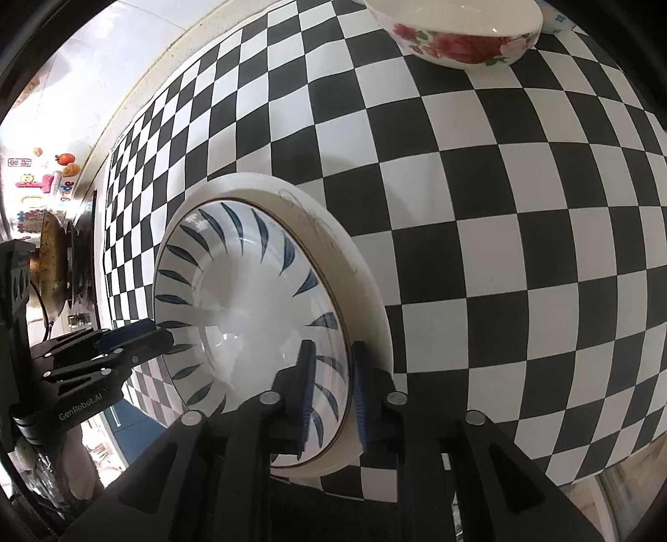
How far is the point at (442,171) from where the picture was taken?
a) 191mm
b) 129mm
b
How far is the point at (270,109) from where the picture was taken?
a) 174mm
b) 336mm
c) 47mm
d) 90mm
a
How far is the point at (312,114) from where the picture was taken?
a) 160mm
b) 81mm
a
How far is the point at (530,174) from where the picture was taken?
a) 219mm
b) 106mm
b
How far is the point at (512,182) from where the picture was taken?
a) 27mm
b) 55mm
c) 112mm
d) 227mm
c
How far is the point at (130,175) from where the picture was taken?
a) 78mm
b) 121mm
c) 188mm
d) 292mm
d
